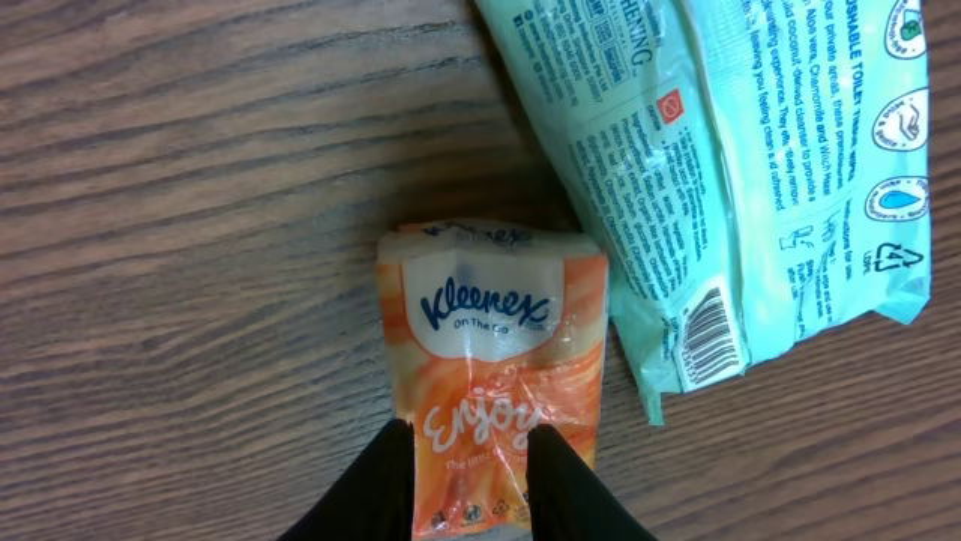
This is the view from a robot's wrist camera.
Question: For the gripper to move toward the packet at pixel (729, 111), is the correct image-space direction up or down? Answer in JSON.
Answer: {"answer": "up"}

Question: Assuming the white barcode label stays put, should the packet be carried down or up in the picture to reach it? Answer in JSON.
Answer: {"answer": "down"}

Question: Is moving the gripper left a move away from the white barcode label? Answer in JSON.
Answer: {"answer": true}

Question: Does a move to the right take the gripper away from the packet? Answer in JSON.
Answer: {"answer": false}

